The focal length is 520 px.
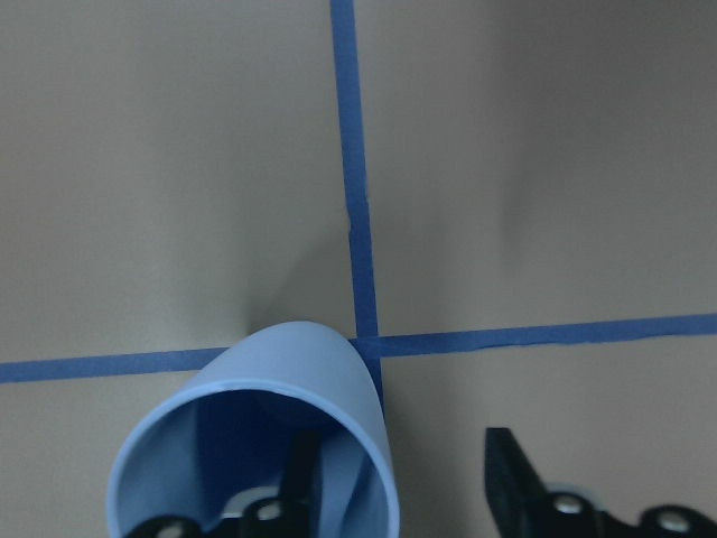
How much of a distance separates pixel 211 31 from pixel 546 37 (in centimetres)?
14.4

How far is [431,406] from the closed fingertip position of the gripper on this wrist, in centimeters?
8.8

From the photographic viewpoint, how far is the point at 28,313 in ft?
0.80

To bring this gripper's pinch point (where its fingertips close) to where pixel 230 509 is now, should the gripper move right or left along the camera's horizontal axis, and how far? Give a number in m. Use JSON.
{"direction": "left", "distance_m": 0.058}

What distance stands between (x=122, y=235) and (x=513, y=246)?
0.18 m

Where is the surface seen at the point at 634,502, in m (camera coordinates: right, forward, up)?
(0.132, 0.251, -0.112)

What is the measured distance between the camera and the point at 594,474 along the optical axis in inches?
9.79

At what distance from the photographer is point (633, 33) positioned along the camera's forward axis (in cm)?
22.1

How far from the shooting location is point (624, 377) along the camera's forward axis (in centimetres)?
24.1

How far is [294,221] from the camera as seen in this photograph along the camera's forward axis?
9.23 inches

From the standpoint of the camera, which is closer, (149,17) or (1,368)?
(149,17)

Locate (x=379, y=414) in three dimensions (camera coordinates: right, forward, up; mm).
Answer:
(6, 179, -49)

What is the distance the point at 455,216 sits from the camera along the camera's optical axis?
23.4cm

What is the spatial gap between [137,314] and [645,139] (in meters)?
0.24

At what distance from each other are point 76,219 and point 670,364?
281mm

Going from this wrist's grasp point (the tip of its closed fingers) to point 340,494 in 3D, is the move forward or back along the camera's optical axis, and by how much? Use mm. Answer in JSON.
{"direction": "forward", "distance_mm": 39}

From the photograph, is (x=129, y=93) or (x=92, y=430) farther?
(x=92, y=430)

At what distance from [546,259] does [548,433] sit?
0.08 metres

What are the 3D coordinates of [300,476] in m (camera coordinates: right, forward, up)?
(-0.015, 0.127, -0.050)

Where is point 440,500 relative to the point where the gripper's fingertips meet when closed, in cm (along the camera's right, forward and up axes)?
(2.6, 9.2, -5.4)

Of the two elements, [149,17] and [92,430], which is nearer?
[149,17]

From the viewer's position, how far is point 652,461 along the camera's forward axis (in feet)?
0.81

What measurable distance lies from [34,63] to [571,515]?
0.27 metres

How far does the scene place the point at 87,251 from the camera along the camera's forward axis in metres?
0.24

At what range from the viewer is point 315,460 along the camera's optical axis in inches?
5.38
